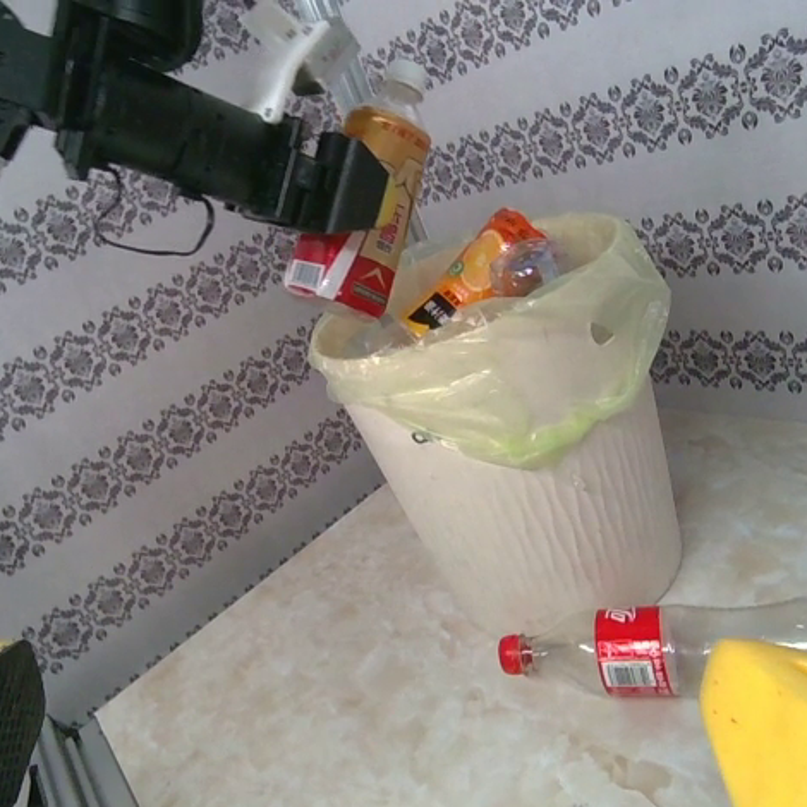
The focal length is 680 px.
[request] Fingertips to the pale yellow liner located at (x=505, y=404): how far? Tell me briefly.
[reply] 37.0 cm away.
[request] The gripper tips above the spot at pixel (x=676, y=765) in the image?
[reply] Yes.
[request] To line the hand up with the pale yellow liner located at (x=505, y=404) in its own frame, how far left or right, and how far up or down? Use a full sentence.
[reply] Move the gripper 9.2 cm to the right and 11.4 cm down.
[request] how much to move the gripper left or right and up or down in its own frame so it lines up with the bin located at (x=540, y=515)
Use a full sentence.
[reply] It's 12.8 cm to the right and 20.8 cm down in the gripper's frame.
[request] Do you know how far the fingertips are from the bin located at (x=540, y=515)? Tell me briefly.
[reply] 42.6 cm from the fingertips.
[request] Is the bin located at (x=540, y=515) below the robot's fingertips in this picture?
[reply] No.
